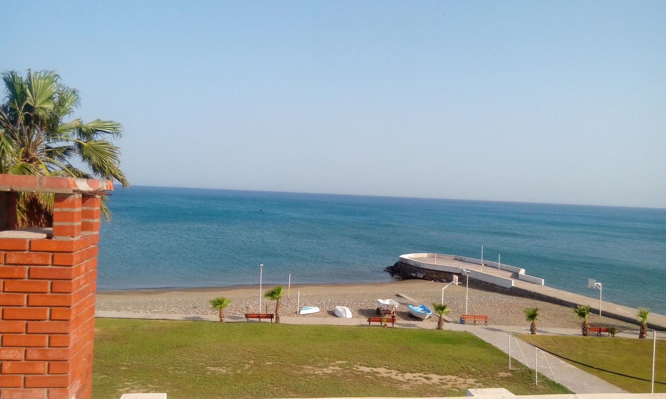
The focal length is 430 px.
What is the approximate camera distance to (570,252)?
7225 cm

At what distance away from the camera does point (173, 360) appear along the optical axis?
13961 millimetres

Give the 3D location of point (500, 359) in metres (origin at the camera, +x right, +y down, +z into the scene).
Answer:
(6.10, 5.83, 15.55)

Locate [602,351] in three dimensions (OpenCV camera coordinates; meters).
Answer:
(11.01, 6.22, 17.48)

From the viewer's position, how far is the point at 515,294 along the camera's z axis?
121 feet

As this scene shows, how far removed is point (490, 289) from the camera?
3959 centimetres

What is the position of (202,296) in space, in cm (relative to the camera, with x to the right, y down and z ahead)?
(-1055, 786, 3459)

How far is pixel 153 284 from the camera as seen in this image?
4016 centimetres

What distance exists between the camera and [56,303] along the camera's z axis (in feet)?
10.2

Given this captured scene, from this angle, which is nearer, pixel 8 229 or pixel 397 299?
pixel 8 229

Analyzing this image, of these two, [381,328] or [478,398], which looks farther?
[381,328]

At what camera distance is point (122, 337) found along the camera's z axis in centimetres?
1633

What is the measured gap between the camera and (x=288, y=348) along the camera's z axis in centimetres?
1584

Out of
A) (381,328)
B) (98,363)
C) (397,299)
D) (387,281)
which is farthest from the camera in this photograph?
(387,281)

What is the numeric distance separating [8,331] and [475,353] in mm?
16005

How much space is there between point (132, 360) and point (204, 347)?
8.26 ft

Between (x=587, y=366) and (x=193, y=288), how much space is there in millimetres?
32459

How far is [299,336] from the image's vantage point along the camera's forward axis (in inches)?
694

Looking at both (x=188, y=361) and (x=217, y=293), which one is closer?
(x=188, y=361)

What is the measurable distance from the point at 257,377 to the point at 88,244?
10537mm

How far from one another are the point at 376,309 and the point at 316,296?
8.25 metres

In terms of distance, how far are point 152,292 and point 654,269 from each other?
207 ft

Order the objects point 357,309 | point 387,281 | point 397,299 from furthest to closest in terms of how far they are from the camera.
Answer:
point 387,281 > point 397,299 > point 357,309
